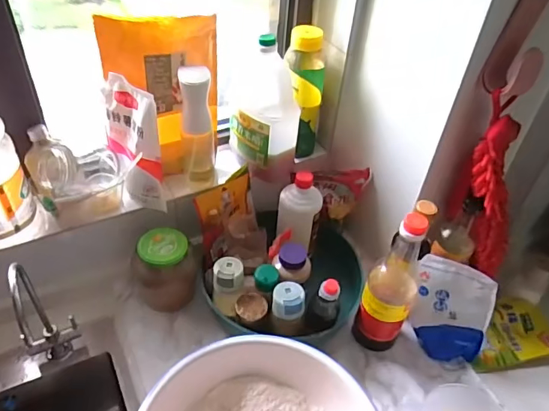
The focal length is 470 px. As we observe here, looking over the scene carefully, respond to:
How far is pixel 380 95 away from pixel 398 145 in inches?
3.83

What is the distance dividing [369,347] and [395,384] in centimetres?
7.2

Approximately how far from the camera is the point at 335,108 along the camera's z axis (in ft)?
2.91

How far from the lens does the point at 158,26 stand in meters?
0.70

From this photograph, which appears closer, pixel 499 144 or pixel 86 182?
pixel 499 144

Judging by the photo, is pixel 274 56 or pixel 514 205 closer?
pixel 274 56

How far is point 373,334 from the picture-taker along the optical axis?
803mm

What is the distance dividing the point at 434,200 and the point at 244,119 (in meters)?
0.34

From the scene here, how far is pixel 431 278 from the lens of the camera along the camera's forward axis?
76.7cm

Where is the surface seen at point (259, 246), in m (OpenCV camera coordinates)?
(-0.027, 0.072, 0.825)

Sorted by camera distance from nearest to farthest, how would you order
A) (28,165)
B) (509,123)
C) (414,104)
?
(509,123) → (28,165) → (414,104)

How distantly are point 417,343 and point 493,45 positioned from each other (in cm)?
48.4

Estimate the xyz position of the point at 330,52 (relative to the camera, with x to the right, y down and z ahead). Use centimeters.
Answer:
(10.0, -27.4, 84.5)

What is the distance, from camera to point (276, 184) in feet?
2.93

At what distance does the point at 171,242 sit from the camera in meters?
0.79

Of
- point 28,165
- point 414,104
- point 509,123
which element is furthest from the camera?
point 414,104

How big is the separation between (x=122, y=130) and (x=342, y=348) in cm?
52.4

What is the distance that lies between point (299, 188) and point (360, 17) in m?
0.29

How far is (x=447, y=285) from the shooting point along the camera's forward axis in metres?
0.77

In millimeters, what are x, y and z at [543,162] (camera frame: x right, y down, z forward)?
(455, -74, 825)

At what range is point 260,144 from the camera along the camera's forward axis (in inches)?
32.38

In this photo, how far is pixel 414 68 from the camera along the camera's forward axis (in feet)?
2.55

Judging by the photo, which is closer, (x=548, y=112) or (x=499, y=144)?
(x=499, y=144)
